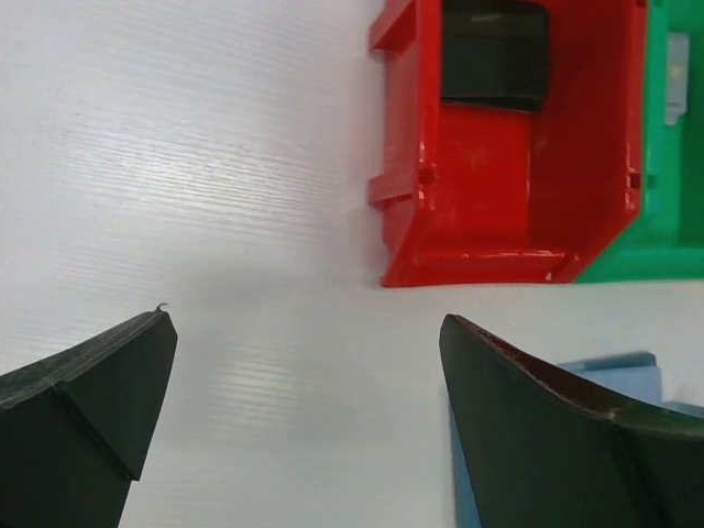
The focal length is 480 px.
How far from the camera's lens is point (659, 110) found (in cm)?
24.9

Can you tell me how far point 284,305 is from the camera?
0.915ft

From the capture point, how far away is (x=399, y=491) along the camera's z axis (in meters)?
0.30

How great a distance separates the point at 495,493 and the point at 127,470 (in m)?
0.09

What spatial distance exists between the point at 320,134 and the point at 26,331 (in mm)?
195

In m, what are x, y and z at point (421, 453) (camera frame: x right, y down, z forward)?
(0.044, 0.122, 0.308)

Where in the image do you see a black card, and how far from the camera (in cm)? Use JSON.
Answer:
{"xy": [497, 54], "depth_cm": 28.2}

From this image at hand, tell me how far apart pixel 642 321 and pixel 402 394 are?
185 millimetres

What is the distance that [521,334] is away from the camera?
0.32 meters

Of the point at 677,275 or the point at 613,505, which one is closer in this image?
the point at 613,505

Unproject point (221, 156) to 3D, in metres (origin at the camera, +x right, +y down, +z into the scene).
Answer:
(-0.074, -0.060, 0.264)

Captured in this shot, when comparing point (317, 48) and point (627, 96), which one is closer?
point (627, 96)

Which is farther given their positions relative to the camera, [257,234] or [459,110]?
[459,110]

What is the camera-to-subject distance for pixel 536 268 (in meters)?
0.28

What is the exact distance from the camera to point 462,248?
26.0 cm

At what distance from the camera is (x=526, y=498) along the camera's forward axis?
0.09m

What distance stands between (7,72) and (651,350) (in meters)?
0.44

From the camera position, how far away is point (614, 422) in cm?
6.8
